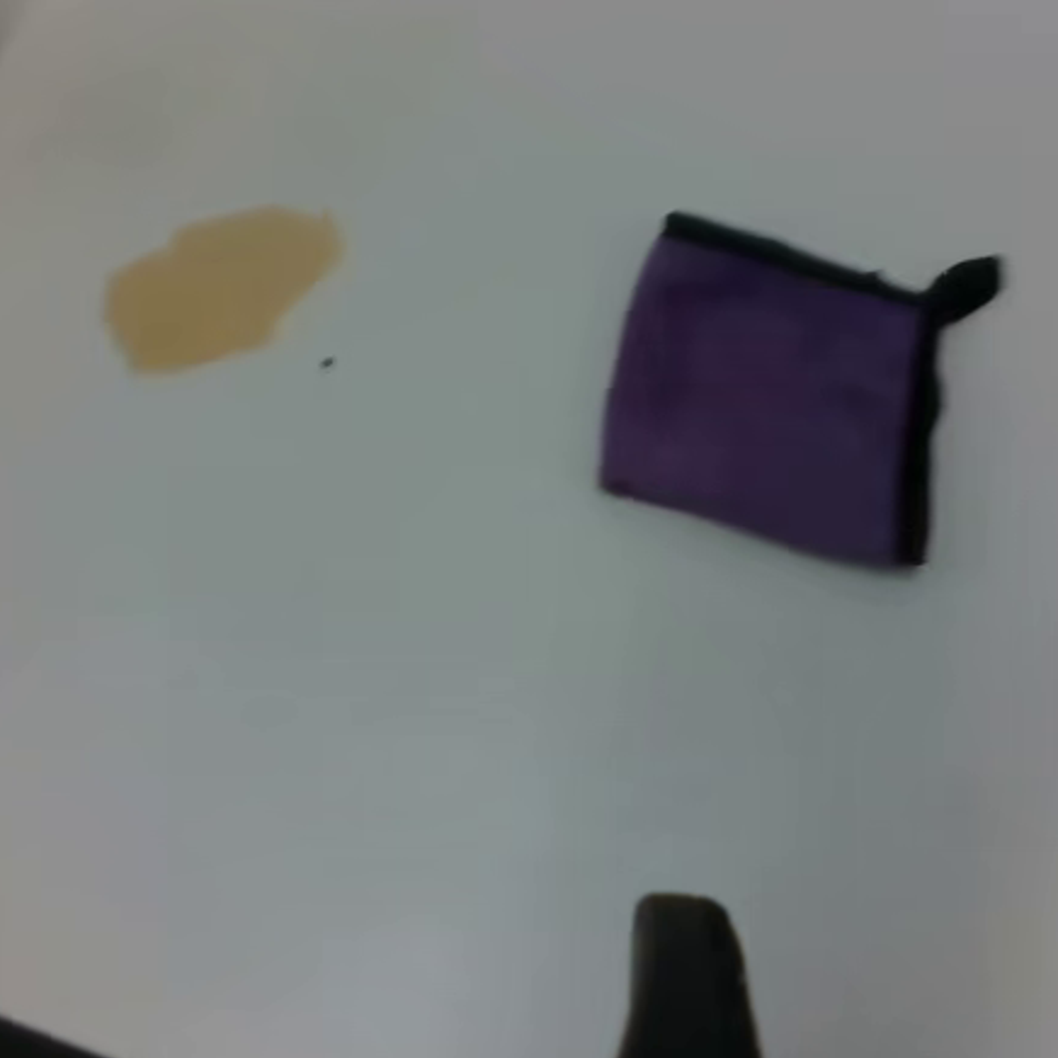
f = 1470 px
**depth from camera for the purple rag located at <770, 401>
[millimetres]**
around 504 mm

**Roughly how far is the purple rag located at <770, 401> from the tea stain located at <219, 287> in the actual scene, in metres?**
around 0.199 m

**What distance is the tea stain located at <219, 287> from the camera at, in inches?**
around 20.9 in

